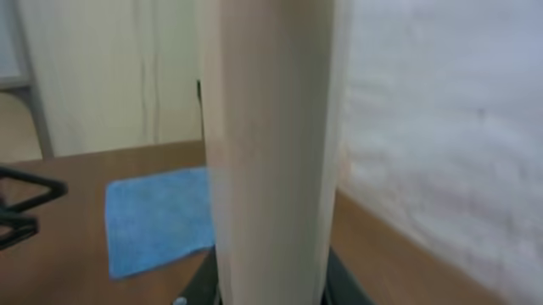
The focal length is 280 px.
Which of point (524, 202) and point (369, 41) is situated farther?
point (369, 41)

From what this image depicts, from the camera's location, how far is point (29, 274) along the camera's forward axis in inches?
15.90

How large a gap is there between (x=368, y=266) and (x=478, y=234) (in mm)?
171

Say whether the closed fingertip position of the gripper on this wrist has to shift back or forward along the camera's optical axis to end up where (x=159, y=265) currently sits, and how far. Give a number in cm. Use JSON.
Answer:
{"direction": "forward", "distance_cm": 32.8}

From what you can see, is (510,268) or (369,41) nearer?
(510,268)

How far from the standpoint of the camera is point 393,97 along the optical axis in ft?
1.712

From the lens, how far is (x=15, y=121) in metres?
1.205

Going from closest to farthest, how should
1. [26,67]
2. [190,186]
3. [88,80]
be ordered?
1. [190,186]
2. [26,67]
3. [88,80]

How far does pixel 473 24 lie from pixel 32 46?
5.317 ft

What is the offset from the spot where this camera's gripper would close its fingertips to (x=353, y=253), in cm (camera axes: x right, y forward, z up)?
(14.2, 37.5, -13.9)

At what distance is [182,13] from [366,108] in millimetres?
1447

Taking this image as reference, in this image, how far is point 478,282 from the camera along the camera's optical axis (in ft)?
1.399

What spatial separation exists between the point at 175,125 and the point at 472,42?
1.707m

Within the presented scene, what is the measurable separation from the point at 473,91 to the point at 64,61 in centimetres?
163.7

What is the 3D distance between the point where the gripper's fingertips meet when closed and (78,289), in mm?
420

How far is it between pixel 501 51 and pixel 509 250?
0.277m

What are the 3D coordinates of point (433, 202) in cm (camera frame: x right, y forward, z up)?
(28.2, 47.5, -8.3)

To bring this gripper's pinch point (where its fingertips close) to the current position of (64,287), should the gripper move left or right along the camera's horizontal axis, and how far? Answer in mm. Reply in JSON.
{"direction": "left", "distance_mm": 287}

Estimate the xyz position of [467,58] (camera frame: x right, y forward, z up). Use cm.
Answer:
(29.3, 41.0, 14.4)

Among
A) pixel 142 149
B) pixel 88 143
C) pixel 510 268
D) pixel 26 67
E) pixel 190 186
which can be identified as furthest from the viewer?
pixel 88 143

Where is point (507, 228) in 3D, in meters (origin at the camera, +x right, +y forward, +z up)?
(0.335, 0.389, -0.104)

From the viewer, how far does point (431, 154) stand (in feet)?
1.546

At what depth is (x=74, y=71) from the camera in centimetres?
137.9

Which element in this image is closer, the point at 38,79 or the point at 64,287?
the point at 64,287

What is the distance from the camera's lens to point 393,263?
1.494 ft

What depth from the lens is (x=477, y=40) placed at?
0.396 meters

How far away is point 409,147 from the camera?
0.505 meters
